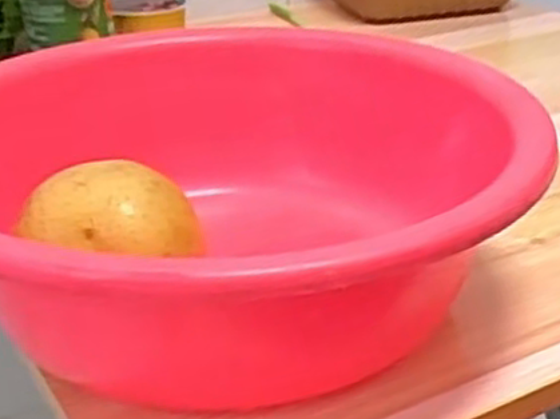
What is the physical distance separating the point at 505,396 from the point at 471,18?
0.587 m

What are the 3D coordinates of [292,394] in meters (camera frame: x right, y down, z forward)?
(0.005, 0.072, 0.360)

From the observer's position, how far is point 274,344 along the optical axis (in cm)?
35.9

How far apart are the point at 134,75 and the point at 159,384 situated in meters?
0.215

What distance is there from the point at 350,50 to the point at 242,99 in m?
0.067

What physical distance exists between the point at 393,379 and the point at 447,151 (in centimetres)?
13.9

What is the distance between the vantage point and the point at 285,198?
51.7 centimetres

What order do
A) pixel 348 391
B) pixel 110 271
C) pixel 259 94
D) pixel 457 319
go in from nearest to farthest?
pixel 110 271, pixel 348 391, pixel 457 319, pixel 259 94

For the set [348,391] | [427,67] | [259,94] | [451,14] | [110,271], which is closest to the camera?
[110,271]

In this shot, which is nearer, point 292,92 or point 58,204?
point 58,204

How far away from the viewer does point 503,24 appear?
2.855 ft

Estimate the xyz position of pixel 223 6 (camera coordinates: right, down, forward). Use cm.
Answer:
(-5.5, -20.0, 91.9)

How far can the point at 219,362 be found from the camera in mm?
352

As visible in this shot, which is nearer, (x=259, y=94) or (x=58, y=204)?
(x=58, y=204)

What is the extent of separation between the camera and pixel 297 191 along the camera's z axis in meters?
0.516

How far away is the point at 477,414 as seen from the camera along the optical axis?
1.175ft

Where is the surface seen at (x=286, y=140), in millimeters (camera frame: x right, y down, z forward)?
(4, -39, 521)

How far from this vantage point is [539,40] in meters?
0.831

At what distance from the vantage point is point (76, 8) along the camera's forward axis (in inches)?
28.13

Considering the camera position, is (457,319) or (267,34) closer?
(457,319)

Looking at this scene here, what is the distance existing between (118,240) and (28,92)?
0.471 feet

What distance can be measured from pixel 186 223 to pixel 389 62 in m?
0.170

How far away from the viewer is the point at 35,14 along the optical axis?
71.1 centimetres
